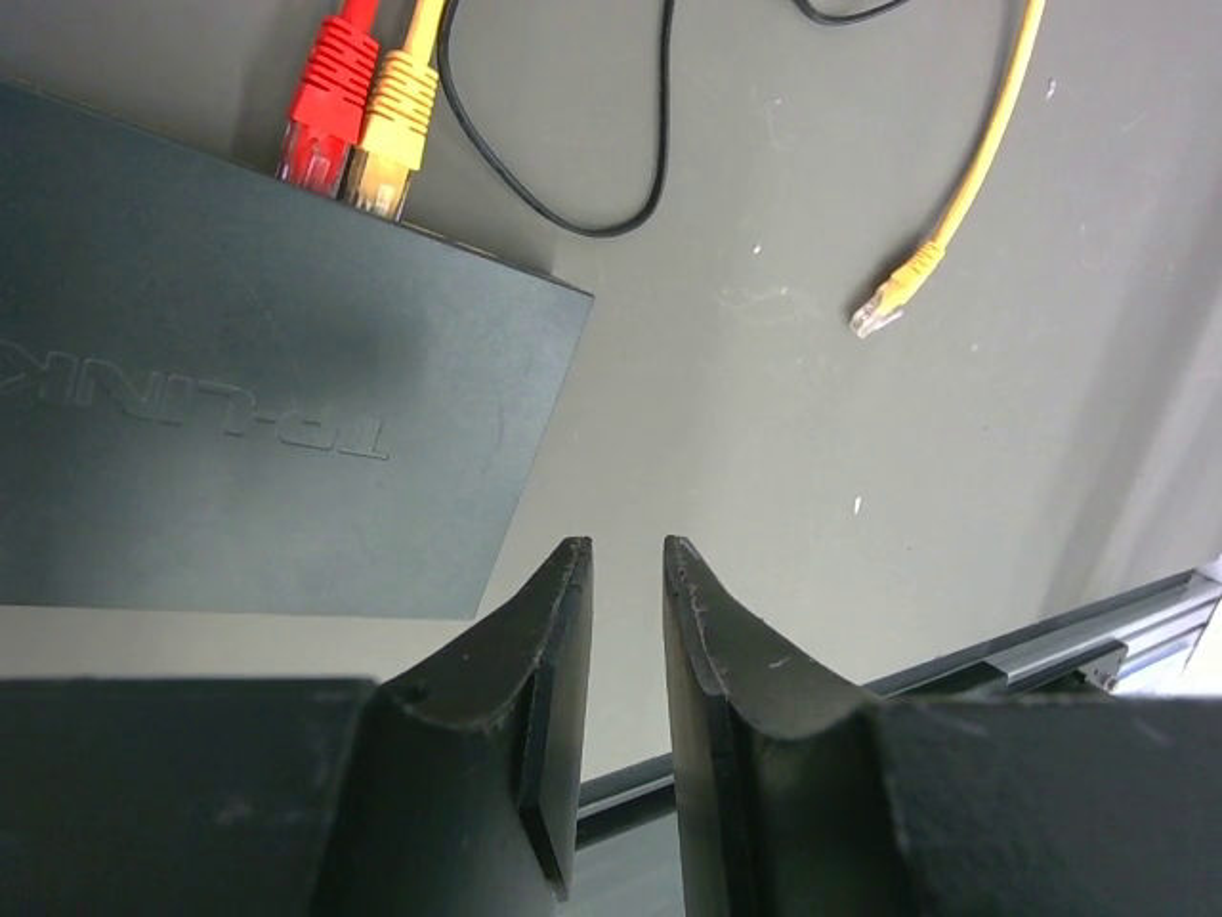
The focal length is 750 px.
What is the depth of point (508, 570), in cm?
25.1
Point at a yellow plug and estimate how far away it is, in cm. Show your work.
Pixel: (388, 157)
Edges: (371, 98), (430, 114)
Apparent span = sqrt((430 - 371)^2 + (114 - 98)^2) = 61 px
Actual span ≈ 1.3 cm
Depth = focal length * actual span / apparent span = 750 * 1.3 / 61 = 16.0 cm
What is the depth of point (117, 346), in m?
0.144
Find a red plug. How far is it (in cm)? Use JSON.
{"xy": [329, 104], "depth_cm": 15.3}
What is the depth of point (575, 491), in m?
0.251
